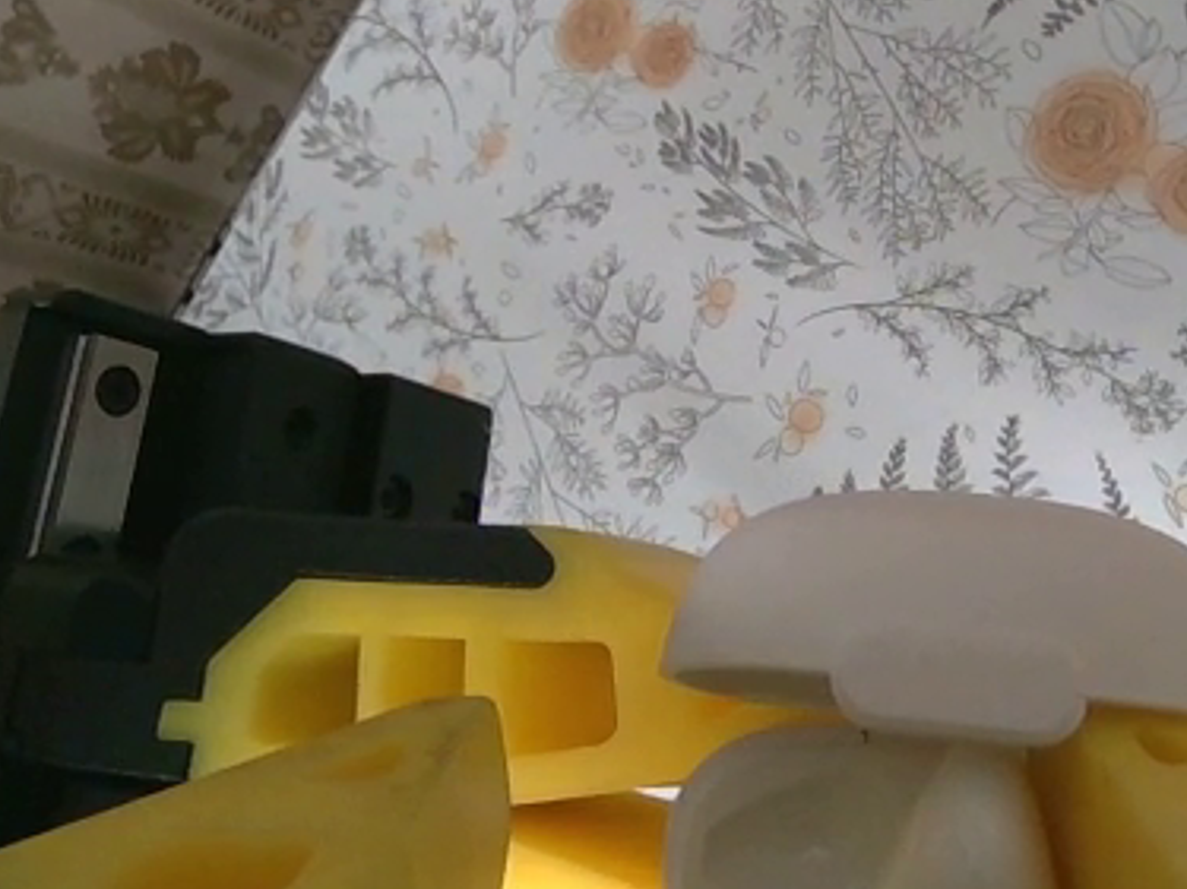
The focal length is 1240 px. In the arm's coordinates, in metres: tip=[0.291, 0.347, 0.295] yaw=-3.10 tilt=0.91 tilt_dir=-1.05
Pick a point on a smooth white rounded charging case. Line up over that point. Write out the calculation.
Smooth white rounded charging case: pixel (951, 627)
Going straight down, the gripper lands at: (786, 747)
Offset right in the picture ≈ 0.017 m
Offset up in the picture ≈ 0.008 m
Picture right, in the arm's axes = (cos(yaw), sin(yaw)) = (cos(-3.10), sin(-3.10)) = (-0.999, -0.042)
Picture up, in the arm's axes = (-sin(yaw), cos(yaw)) = (0.042, -0.999)
Move = offset right × picture right + offset up × picture up = 0.017 × (-0.999, -0.042) + 0.008 × (0.042, -0.999) = (-0.017, -0.009) m
Goal = tip + move = (0.291, 0.347) + (-0.017, -0.009) = (0.274, 0.338) m
Length of the move = √((-0.017)² + (-0.009)²) = 0.019 m
Lined up already (within 0.02 m)? 0.019 < 0.02, so yes
